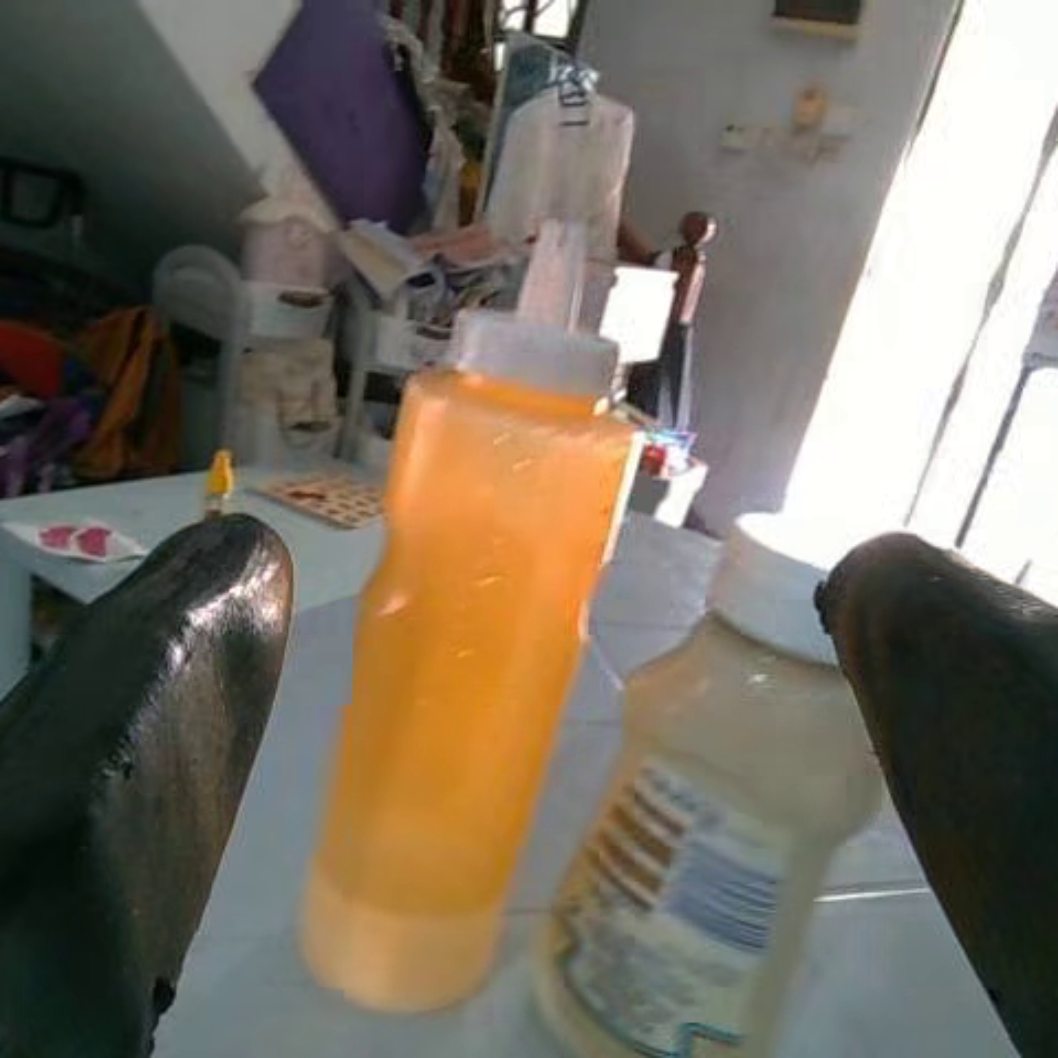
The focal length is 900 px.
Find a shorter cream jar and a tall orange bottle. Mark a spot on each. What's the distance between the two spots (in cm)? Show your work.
Shorter cream jar: at (715, 838), depth ≈ 18.5 cm
Tall orange bottle: at (461, 686), depth ≈ 20.1 cm
Offset in the image plane ≈ 6.1 cm
Depth offset = 20.1 - 18.5 = 1.6 cm
Distance = √(offset in the image plane² + depth offset²) = √(6.1² + 1.6²) = 6.3 cm
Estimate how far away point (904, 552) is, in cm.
9.3
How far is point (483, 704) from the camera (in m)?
0.200
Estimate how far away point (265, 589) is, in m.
0.089
